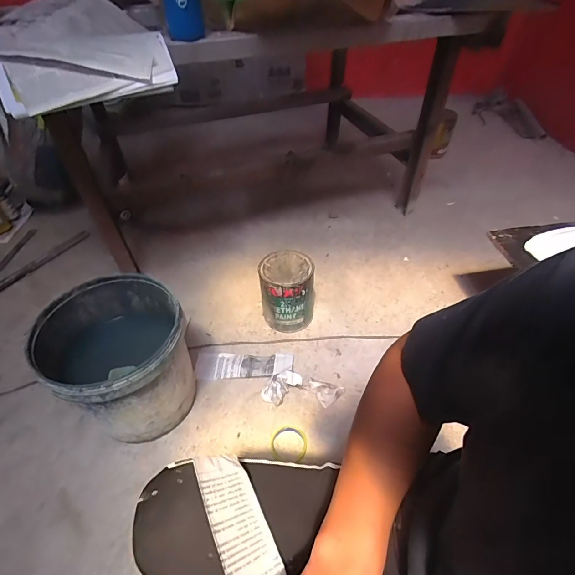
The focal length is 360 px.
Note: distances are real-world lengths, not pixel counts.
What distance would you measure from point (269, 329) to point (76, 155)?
71.2cm

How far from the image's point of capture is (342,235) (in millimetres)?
1400

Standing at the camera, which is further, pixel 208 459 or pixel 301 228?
pixel 301 228

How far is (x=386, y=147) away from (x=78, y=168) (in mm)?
1090

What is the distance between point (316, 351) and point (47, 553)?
76.1cm

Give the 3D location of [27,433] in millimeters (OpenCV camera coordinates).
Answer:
(-653, 366, 896)

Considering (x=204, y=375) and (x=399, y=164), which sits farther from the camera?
(x=399, y=164)

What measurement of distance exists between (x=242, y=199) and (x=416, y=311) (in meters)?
0.790

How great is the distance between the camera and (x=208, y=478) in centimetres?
35.8

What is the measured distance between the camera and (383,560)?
0.953 feet

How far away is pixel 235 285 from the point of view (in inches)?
49.98

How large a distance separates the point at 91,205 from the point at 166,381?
59.2cm

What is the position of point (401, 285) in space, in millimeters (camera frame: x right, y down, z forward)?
(404, -7, 1263)

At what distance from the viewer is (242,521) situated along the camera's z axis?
1.161ft

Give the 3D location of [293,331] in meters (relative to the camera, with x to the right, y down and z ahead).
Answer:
(0.019, 0.138, 1.121)

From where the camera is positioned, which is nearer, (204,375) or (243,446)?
(243,446)

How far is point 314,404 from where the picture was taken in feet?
3.126

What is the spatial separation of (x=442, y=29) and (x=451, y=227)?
0.821 metres

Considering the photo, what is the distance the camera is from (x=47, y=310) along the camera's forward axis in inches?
30.88

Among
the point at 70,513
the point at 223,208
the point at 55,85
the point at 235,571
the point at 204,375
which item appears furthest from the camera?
the point at 223,208

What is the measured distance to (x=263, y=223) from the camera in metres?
1.543

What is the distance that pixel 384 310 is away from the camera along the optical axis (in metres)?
1.181

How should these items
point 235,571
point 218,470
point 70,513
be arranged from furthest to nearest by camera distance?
point 70,513 → point 218,470 → point 235,571
